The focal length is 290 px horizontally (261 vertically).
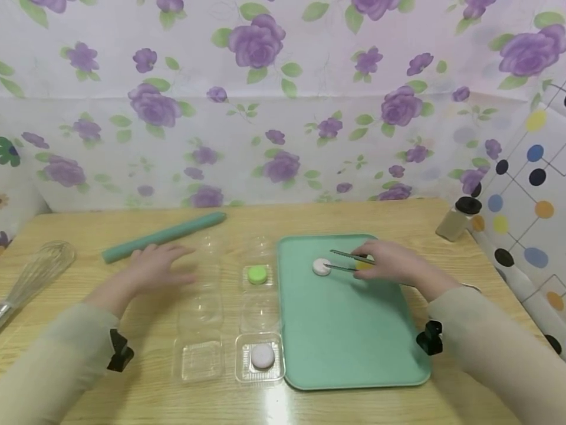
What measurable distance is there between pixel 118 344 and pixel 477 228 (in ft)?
2.309

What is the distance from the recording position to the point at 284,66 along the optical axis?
1.602 ft

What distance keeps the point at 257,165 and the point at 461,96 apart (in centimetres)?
43.0

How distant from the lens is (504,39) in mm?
495

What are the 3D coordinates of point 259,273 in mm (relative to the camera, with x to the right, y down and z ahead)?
(-45, 129, 551)

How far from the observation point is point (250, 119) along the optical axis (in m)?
0.551

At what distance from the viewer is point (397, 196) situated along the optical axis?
0.734 metres

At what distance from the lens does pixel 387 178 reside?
68.8 cm

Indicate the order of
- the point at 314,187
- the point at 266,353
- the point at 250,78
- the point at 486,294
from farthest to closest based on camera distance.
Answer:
the point at 314,187
the point at 486,294
the point at 250,78
the point at 266,353

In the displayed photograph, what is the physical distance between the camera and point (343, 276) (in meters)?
0.559

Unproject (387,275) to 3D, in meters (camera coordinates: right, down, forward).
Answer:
(0.163, 0.108, 0.453)

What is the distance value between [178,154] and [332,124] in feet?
1.050

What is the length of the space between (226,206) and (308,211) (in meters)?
0.202

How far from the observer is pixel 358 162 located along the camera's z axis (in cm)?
64.6

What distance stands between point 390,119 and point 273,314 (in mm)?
467

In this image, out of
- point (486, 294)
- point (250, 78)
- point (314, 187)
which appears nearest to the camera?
point (250, 78)

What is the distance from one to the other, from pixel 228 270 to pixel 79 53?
0.464 metres

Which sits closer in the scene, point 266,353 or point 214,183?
point 266,353

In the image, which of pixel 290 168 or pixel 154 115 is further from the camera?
pixel 290 168

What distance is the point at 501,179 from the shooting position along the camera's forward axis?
1.870 ft

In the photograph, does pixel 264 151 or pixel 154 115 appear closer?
pixel 154 115

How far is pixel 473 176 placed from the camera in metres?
0.650

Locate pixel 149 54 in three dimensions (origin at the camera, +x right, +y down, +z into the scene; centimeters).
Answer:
(-21.0, -27.6, 45.3)
